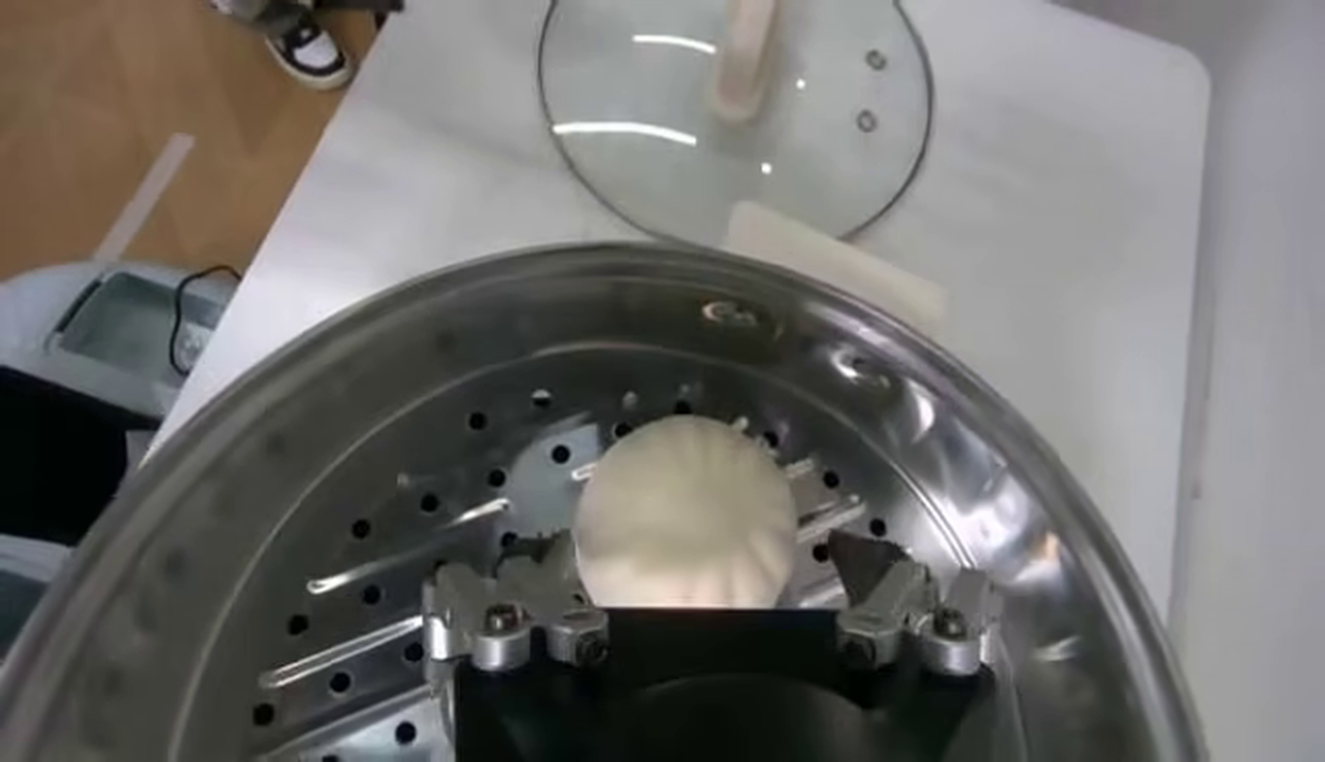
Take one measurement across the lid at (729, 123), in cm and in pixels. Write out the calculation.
True size ≈ 27.0 cm
Edges: (549, 123), (928, 123)
Apparent size = 928 − 549 = 379 px
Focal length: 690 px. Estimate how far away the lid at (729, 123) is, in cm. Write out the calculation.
Depth = focal length × true size / apparent size = 690 × 27.0 / 379 = 49.2 cm
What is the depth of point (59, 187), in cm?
119.5
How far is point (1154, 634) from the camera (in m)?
0.183
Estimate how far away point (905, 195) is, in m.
0.479
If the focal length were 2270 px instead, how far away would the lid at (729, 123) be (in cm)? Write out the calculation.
Depth = focal length × true size / apparent size = 2270 × 27.0 / 379 = 161.7 cm
